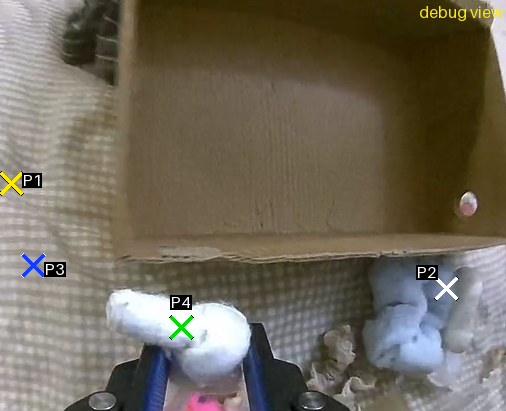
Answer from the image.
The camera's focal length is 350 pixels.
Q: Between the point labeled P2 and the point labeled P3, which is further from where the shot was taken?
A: The point labeled P2 is the more distant one.
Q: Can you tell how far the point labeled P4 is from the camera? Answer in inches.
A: About 3.6 inches.
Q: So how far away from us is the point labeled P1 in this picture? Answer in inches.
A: I'd estimate 7.7 inches.
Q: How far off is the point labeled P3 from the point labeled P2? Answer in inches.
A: roughly 10.7 inches
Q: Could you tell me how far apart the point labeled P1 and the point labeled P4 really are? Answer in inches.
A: Best guess: 7.2 inches.
